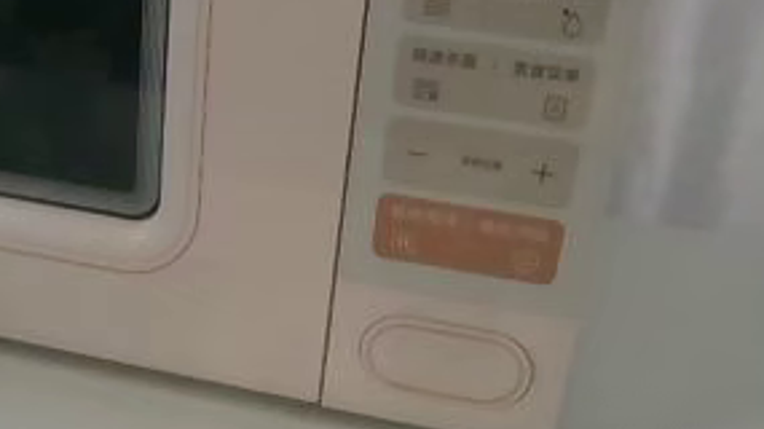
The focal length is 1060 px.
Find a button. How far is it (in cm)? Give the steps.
Position in the image: (449, 360)
Opposite edges: (359, 347), (531, 375)
Size in pixels = √((531 - 359)² + (375 - 347)²) = 174 px
True size ≈ 5.8 cm
Depth = focal length × true size / size in pixels = 1060 × 5.8 / 174 = 35.3 cm
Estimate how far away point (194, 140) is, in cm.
35.2
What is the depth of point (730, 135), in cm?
63.4
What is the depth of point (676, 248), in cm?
54.5
